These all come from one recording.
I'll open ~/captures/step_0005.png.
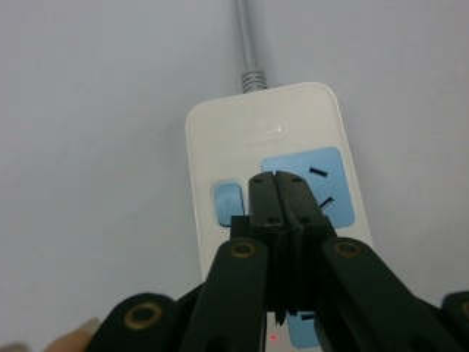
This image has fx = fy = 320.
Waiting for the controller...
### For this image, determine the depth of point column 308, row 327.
About 0.117 metres

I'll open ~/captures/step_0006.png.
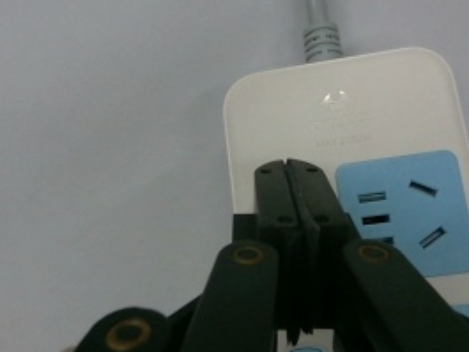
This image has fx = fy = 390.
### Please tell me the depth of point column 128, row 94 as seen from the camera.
About 0.163 metres

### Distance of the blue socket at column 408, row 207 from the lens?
About 0.108 metres

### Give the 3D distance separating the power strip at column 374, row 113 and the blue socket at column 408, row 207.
About 0.030 metres

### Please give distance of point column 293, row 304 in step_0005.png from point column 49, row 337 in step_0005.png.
About 0.148 metres

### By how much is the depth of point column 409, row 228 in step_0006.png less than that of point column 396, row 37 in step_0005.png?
0.071 metres

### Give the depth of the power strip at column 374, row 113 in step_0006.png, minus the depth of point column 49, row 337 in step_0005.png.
-0.051 metres

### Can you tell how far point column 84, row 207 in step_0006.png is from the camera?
About 0.160 metres

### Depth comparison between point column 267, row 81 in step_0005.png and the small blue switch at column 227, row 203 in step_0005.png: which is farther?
Point column 267, row 81 in step_0005.png

